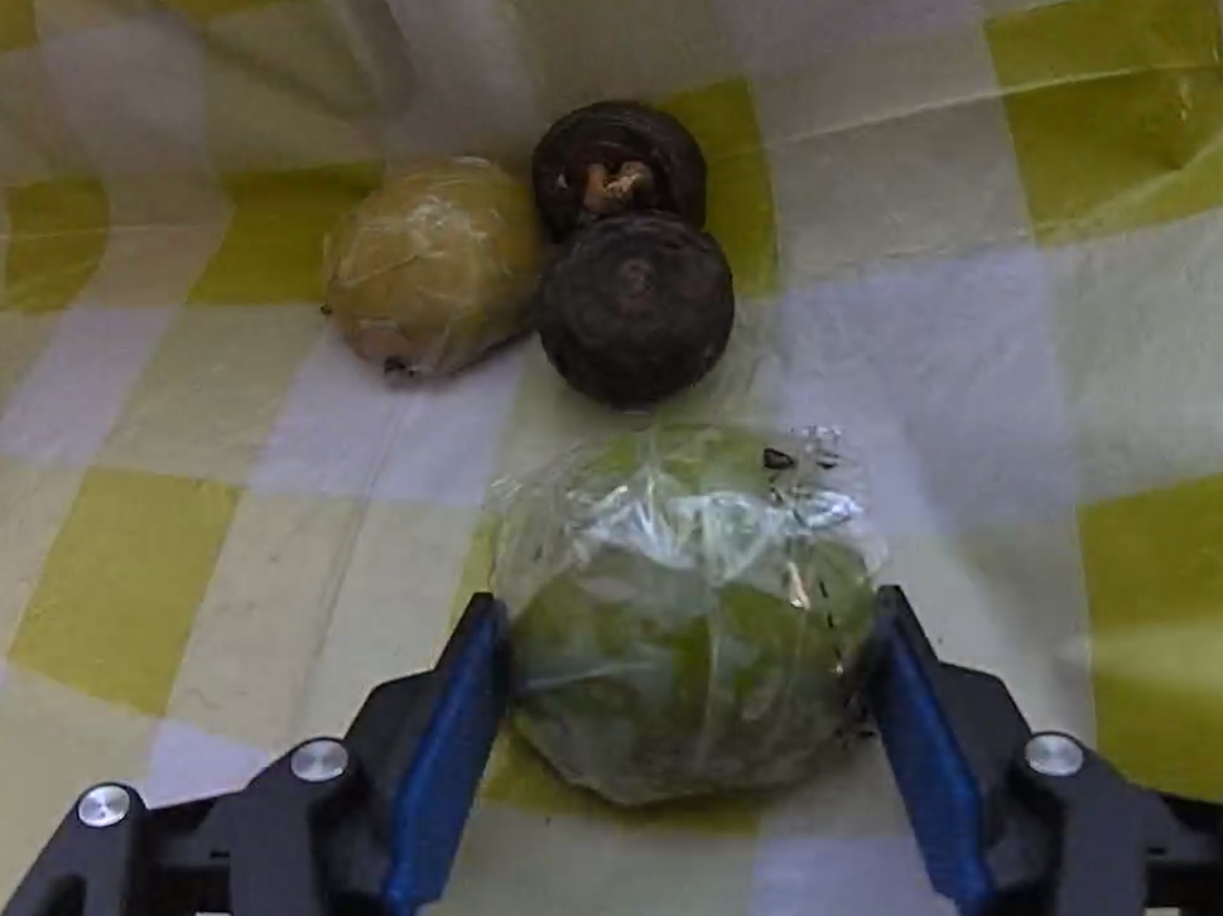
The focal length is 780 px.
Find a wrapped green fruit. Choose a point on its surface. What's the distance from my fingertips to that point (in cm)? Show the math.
Where the fingertips would meet: pixel (696, 633), depth ≈ 12.9 cm
Wrapped green fruit: pixel (696, 634), depth ≈ 9.3 cm
Ahead = object depth - fingertip depth = 9.3 - 12.9 = -3.6 cm
Right of the fingertips ≈ 0.0 cm
Down from the fingertips ≈ -1.0 cm
Total distance = √(ahead² + right² + down²) = √((-3.6)² + 0.0² + (-1.0)²) = 3.7 cm
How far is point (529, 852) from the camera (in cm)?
10.6
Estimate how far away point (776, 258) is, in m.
0.174
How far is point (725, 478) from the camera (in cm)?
10.3
